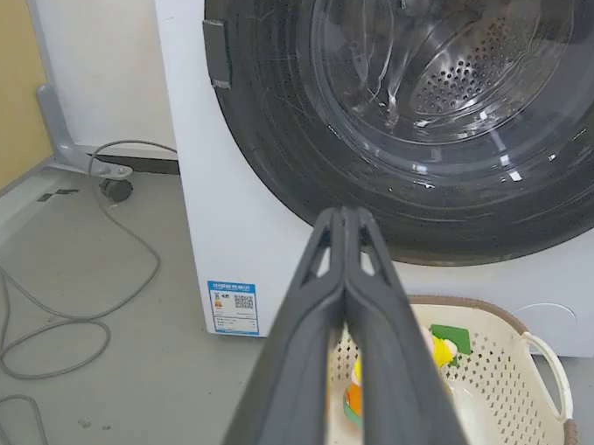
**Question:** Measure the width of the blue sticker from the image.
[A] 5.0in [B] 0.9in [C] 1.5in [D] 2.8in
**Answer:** D

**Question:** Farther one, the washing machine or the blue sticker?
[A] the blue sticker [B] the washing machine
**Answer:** A

